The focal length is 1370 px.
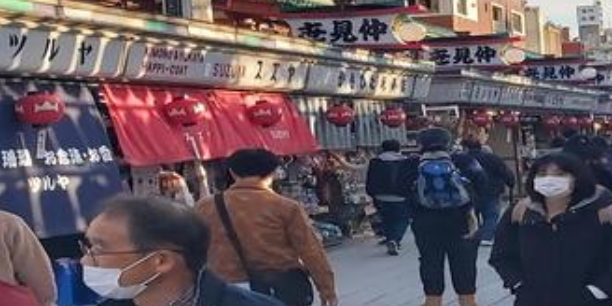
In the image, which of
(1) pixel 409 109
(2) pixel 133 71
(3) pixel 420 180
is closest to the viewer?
(3) pixel 420 180

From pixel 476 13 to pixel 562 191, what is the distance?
56732 millimetres

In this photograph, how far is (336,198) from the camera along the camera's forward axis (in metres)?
22.7

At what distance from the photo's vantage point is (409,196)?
12805mm

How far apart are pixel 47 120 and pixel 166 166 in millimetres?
4453

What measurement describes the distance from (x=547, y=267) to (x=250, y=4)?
52.6ft

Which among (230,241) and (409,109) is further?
(409,109)

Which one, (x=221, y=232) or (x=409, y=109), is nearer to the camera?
(x=221, y=232)

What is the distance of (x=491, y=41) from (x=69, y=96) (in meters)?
15.2

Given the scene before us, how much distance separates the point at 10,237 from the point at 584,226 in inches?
110

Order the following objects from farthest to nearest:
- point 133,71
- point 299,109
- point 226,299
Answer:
point 299,109 > point 133,71 > point 226,299

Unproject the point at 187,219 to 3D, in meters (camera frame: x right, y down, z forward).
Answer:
(-0.28, 0.16, 3.27)

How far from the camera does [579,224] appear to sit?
6416mm

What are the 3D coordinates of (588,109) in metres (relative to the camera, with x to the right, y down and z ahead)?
(9.94, -1.55, 47.77)

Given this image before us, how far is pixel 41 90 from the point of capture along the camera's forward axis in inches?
561

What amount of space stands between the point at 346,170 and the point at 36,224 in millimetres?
9386

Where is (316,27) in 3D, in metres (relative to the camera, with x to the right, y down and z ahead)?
(0.17, -2.02, 21.99)

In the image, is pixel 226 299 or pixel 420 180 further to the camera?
pixel 420 180

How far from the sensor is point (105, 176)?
1496 centimetres

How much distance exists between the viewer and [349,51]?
23266mm

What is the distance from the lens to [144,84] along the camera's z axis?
1701cm

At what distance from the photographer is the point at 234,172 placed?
8.59 meters

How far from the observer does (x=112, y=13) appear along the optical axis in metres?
14.9
